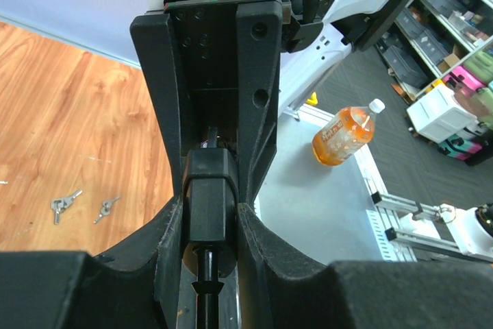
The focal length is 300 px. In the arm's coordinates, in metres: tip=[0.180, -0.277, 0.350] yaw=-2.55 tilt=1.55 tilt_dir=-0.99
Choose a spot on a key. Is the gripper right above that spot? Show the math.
Key: pixel (107, 205)
Going straight down, the gripper lands at: (210, 204)
Offset right in the picture ≈ -0.056 m
Offset up in the picture ≈ 0.175 m
Picture right, in the arm's axes = (cos(yaw), sin(yaw)) = (cos(-2.55), sin(-2.55)) = (-0.830, -0.558)
Picture up, in the arm's axes = (-sin(yaw), cos(yaw)) = (0.558, -0.830)
Move = offset right × picture right + offset up × picture up = -0.056 × (-0.830, -0.558) + 0.175 × (0.558, -0.830) = (0.144, -0.114) m
Target = tip + move = (0.180, -0.277) + (0.144, -0.114) = (0.324, -0.391) m
Distance to move = √(0.144² + (-0.114)²) = 0.184 m
Lined up (within 0.02 m)? 0.184 ≥ 0.02, so no
